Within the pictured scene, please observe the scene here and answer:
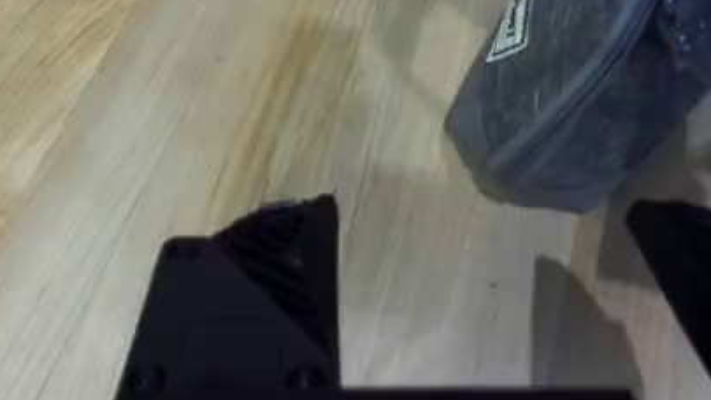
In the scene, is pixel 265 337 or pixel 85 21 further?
pixel 85 21

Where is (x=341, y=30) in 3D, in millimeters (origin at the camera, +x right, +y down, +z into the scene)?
(-7, -83, 308)

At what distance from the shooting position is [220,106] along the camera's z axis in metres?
0.287

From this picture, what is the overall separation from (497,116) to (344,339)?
4.27 inches

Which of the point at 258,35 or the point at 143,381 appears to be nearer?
the point at 143,381

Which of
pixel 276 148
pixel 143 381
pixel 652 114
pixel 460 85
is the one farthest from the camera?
pixel 460 85

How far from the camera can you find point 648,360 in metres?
0.267

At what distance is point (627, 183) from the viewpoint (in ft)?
0.966

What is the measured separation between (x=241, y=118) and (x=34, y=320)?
117 mm

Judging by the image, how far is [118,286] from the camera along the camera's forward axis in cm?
25.6

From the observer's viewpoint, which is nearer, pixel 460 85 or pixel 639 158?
pixel 639 158

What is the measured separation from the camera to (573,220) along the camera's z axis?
0.937 ft

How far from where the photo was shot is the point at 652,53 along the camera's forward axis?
0.231 metres

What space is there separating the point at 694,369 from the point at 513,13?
0.541ft

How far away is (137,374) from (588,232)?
226 millimetres

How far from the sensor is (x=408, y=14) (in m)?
0.314

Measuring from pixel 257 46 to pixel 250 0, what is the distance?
27 mm

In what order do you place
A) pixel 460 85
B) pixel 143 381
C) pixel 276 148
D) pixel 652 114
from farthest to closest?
pixel 460 85, pixel 276 148, pixel 652 114, pixel 143 381

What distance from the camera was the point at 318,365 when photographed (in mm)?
105

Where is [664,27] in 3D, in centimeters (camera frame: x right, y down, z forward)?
(11.0, -6.1, 22.6)

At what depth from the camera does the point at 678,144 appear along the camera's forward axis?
0.304 metres

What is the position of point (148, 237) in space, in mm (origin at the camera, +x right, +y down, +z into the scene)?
(-85, 15, 263)

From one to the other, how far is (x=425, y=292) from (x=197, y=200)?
0.339ft
